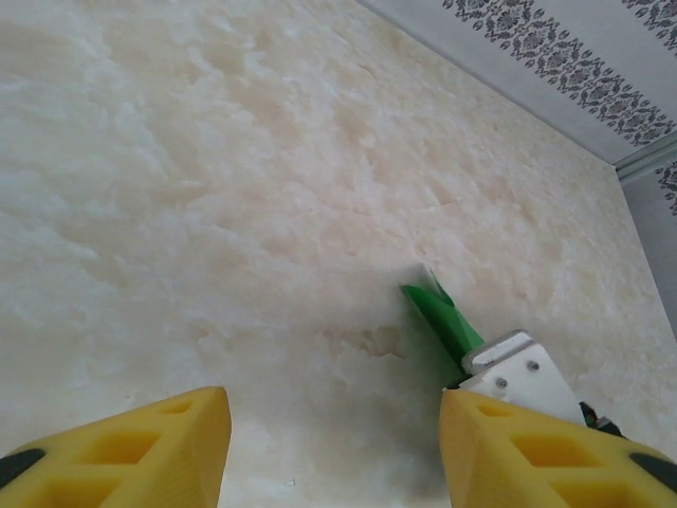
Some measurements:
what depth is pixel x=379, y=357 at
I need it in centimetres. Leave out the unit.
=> 32.9
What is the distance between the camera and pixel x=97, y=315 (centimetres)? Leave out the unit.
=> 23.5
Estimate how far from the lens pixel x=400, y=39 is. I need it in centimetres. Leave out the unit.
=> 53.7
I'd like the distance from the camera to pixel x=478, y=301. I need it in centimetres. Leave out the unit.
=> 42.2
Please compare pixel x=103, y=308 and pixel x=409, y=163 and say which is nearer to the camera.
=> pixel x=103, y=308
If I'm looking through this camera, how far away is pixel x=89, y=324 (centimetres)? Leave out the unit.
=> 23.1
